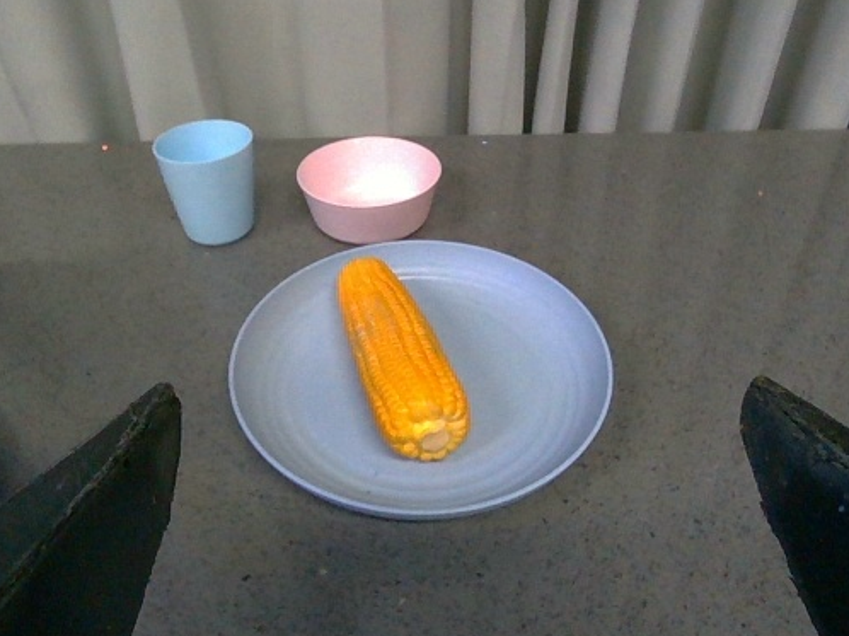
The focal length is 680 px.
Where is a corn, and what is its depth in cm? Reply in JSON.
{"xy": [415, 393], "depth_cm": 35.0}
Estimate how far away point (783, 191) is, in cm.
62.3
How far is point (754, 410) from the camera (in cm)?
9.7
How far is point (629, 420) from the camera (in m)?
0.396
